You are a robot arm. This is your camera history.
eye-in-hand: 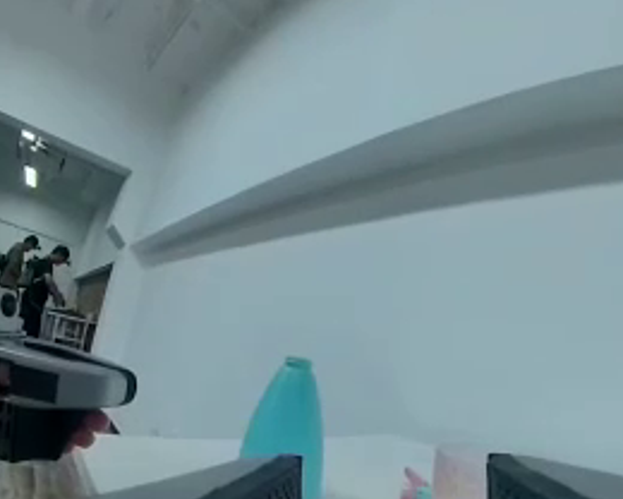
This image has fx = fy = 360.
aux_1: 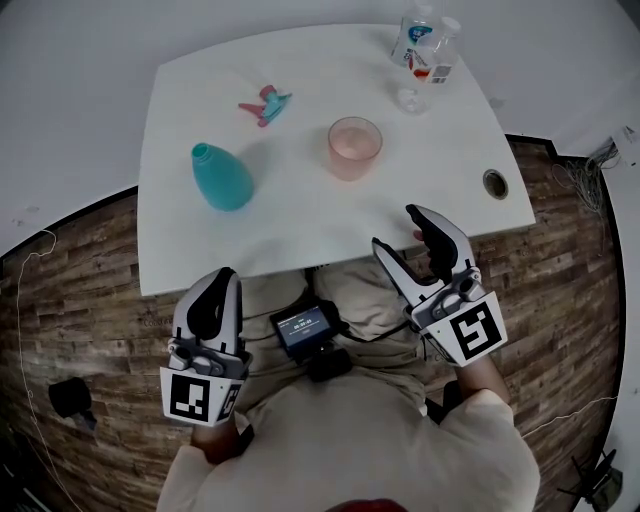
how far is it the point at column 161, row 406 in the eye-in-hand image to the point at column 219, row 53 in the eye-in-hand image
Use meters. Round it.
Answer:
2.89
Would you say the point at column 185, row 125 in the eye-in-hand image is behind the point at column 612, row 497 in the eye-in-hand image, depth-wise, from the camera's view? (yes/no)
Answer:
Yes
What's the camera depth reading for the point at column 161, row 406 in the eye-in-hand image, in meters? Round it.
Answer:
1.93
